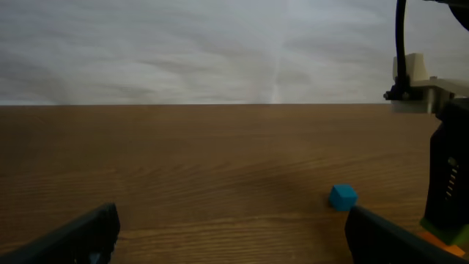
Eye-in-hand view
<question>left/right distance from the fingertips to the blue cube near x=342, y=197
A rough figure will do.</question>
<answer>Right 6 inches</answer>
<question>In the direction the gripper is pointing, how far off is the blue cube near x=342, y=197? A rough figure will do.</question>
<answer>8 inches</answer>
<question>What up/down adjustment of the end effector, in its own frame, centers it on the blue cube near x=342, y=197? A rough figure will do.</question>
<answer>Down 6 inches</answer>
